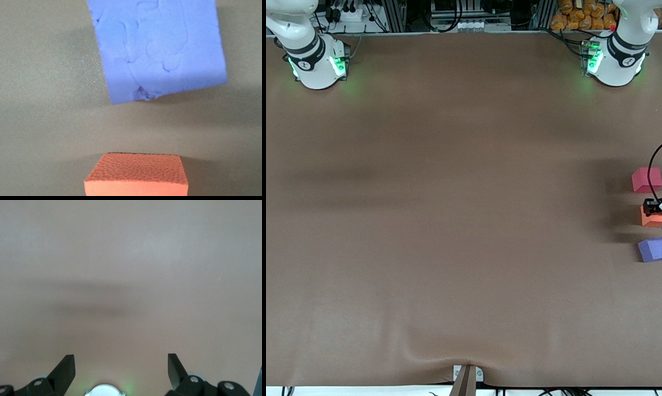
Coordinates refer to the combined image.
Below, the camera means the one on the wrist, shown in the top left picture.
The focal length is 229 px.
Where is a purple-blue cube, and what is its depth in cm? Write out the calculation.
Pixel: (160, 40)
Endpoints: (99, 47), (218, 28)
Size in pixels = √((218 − 99)² + (47 − 28)²) = 121 px
Actual size ≈ 5.9 cm
Depth = focal length × actual size ÷ size in pixels = 229 × 5.9 ÷ 121 = 11.2 cm
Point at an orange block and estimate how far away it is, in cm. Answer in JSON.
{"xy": [136, 184], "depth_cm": 12.9}
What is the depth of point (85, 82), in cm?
17.6
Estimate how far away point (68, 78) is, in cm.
17.6
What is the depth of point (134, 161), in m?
0.165
